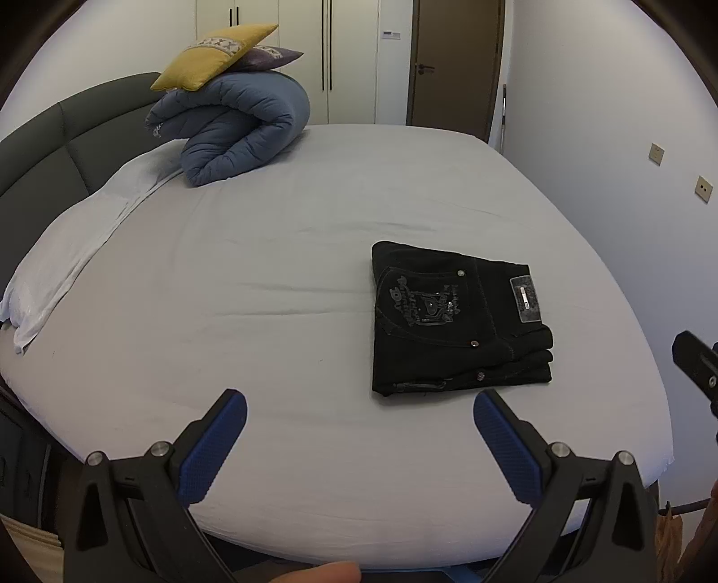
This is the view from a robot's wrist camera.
dist the rolled blue duvet near 238,130 to the white bed near 269,269?
Options: 34.2 centimetres | 68.8 centimetres
Answer:
68.8 centimetres
From pixel 400,131, how far is pixel 145,402?
Options: 1451.1 centimetres | 684.5 centimetres | 152.3 centimetres | 322.9 centimetres
Answer:
152.3 centimetres
From where this photo was taken, how far away is pixel 145,402?
Options: 54.9 centimetres | 27.1 centimetres
Answer:
27.1 centimetres
